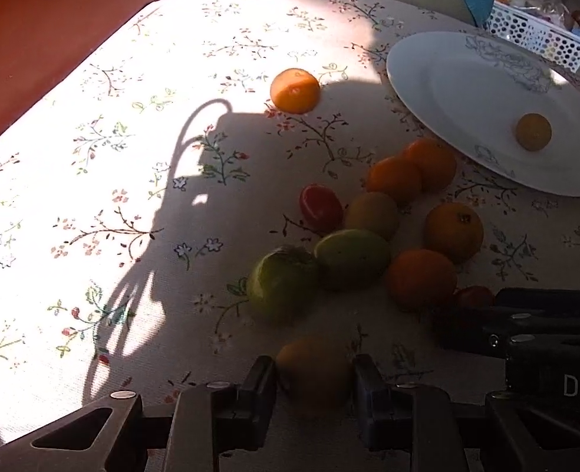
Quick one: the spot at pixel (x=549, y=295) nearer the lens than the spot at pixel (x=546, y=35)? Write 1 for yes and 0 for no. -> 1
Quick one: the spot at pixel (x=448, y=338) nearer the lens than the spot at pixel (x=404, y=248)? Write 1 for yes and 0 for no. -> 1
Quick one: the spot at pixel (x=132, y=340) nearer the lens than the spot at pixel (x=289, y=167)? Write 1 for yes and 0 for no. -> 1
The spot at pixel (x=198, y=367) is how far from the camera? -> About 17.0 cm.
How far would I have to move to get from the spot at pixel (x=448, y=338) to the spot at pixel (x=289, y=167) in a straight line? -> About 13.5 cm.
